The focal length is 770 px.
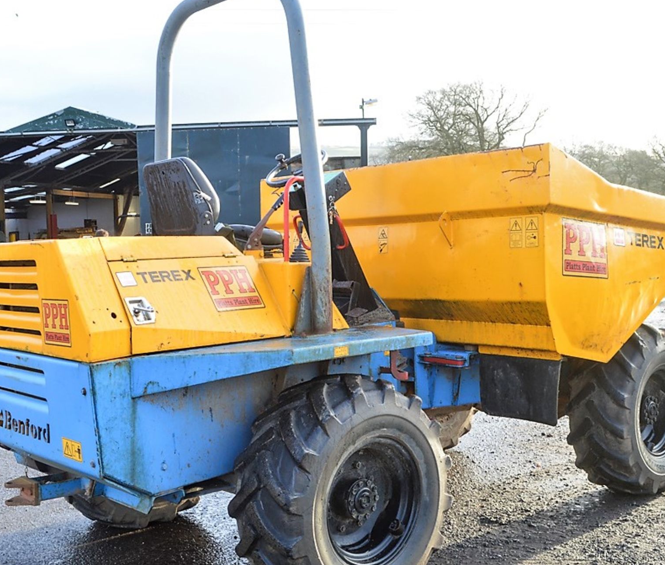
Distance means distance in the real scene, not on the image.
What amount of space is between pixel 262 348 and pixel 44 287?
2.74ft

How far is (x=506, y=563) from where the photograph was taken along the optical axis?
3.81 meters

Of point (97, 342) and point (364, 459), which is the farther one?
point (364, 459)

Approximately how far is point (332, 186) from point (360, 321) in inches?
27.1

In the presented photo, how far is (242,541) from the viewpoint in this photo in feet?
9.85

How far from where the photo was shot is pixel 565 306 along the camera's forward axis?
13.0 feet

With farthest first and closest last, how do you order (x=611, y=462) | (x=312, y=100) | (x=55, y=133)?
(x=55, y=133) > (x=611, y=462) > (x=312, y=100)

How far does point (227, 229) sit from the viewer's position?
3.95m

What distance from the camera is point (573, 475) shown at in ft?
17.1

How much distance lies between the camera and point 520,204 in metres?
3.80

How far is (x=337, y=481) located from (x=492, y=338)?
51.6 inches

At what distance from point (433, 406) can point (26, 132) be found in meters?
14.5

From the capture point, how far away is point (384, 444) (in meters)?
3.37

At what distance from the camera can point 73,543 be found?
4254 mm

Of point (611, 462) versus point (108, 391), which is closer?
point (108, 391)

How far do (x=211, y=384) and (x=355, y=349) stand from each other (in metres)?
0.62

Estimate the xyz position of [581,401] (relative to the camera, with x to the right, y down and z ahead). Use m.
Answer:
(1.48, 0.71, 4.59)

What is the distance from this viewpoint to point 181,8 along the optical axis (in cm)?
376

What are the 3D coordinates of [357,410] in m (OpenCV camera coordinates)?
(0.10, 0.52, 3.12)

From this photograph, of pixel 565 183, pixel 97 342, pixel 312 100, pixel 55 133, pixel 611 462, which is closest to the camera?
pixel 97 342

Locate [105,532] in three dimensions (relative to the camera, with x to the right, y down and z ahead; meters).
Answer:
(-1.29, 1.42, 4.41)

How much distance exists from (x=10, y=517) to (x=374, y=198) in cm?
291

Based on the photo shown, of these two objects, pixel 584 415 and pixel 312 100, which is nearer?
pixel 312 100
